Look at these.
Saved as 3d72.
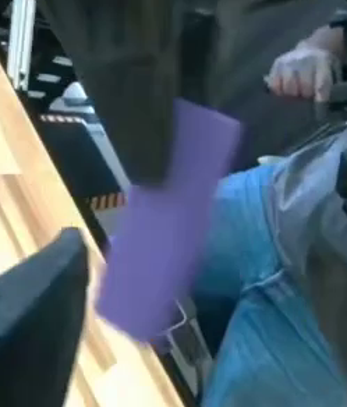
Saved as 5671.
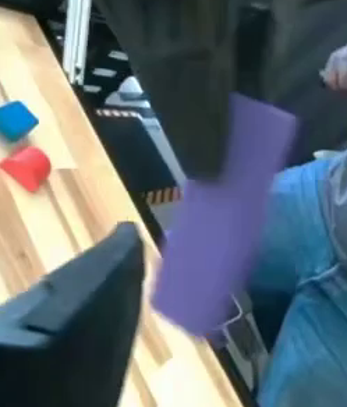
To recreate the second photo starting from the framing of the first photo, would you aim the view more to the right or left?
left
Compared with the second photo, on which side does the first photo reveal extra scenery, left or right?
right
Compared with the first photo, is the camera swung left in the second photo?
yes
